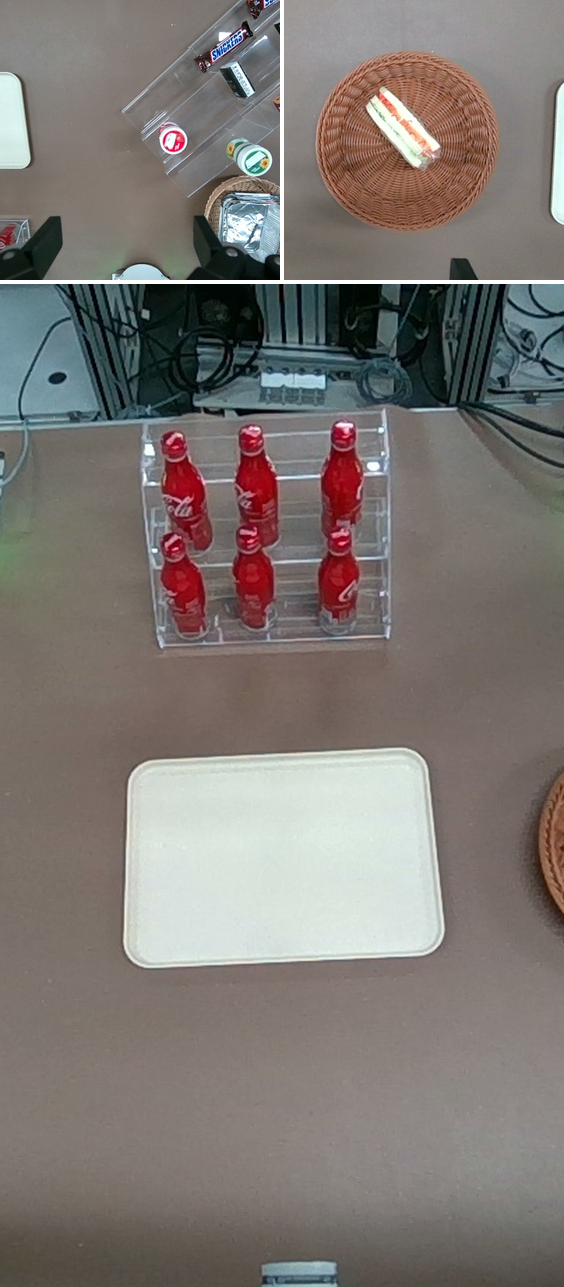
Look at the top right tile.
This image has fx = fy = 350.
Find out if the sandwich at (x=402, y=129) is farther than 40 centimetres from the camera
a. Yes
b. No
a
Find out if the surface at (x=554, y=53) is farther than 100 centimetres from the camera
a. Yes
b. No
b
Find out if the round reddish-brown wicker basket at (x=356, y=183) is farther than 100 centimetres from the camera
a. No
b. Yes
a
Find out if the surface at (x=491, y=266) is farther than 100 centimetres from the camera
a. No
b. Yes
a
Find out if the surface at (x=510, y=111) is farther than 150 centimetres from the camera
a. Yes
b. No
b
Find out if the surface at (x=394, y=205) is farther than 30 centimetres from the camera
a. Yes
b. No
a
